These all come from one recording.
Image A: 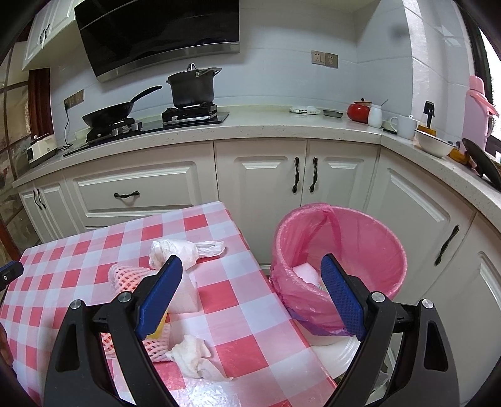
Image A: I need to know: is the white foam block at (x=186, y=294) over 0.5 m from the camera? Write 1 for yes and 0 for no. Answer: 0
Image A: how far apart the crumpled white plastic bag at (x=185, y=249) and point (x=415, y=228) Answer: ~0.624 m
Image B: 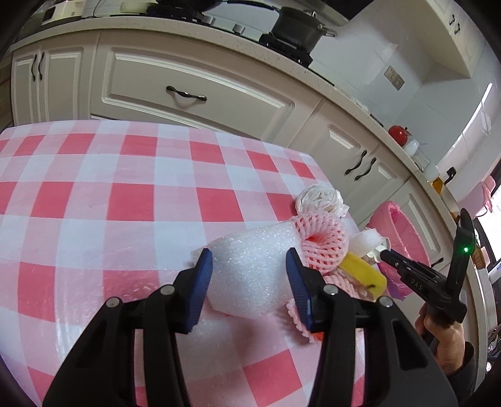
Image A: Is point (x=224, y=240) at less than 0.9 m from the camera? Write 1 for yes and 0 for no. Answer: 1
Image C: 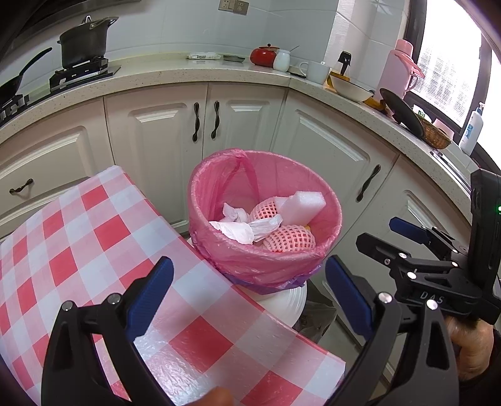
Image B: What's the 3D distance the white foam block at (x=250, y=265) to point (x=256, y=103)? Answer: ~0.508 m
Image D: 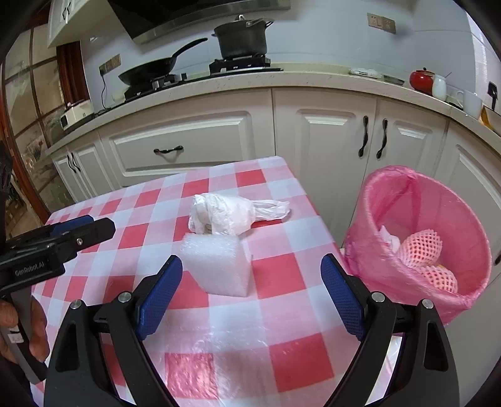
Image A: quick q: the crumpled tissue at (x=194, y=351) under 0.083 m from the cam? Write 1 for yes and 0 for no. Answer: 0
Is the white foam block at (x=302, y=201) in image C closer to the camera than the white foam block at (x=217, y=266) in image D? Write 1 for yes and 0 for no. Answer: 0
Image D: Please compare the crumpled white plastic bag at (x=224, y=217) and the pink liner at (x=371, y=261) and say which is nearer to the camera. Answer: the pink liner
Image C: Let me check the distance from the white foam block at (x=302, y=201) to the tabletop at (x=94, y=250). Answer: ~0.342 m
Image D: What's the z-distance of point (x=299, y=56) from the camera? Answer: ~0.756 m
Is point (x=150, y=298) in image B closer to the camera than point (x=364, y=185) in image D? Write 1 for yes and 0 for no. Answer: 1
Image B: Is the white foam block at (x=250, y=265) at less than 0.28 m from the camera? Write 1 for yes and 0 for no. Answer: 1
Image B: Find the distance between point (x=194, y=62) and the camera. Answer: ~0.404 m
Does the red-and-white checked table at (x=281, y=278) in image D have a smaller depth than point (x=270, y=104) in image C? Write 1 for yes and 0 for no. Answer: 1
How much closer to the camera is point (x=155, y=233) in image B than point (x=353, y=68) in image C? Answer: 0.542 m
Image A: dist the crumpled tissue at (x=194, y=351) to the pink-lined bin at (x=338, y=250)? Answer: ~0.375 m
